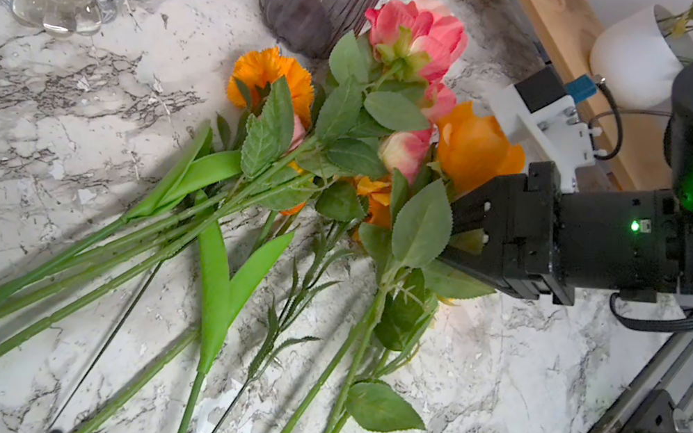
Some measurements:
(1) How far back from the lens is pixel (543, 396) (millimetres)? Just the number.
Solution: 482
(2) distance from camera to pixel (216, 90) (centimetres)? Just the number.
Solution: 37
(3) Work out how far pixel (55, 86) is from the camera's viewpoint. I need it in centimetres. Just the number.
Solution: 29
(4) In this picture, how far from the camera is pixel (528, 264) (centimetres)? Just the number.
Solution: 29
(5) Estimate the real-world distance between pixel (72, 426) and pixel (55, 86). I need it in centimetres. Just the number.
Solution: 21
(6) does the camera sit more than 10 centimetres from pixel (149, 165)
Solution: yes
